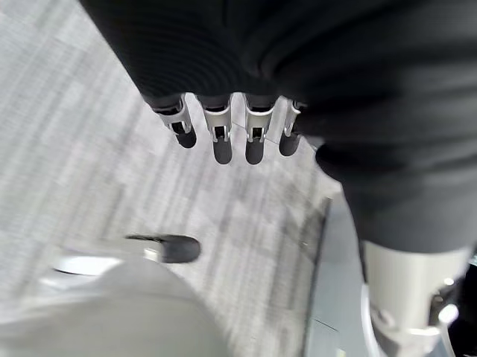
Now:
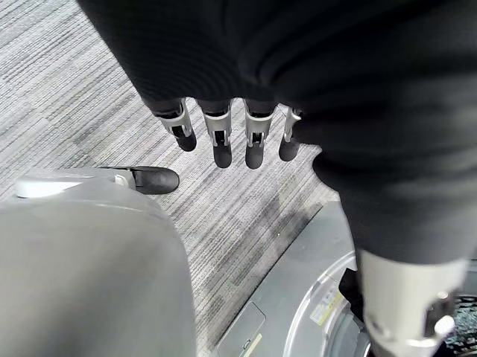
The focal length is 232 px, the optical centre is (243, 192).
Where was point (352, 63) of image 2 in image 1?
on the gripper
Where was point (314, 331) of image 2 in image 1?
hidden
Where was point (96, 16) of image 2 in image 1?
on the gripper
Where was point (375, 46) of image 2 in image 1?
on the gripper
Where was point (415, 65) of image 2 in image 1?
on the gripper
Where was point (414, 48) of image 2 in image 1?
on the gripper
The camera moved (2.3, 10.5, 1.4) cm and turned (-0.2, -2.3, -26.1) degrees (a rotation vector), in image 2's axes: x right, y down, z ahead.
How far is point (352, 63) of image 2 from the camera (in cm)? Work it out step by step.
In image 1: it moves with the camera, so can't triangulate
Depth ≈ 5.4 cm
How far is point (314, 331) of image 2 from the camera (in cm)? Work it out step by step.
In image 1: hidden, so can't triangulate
Depth ≈ 42.3 cm
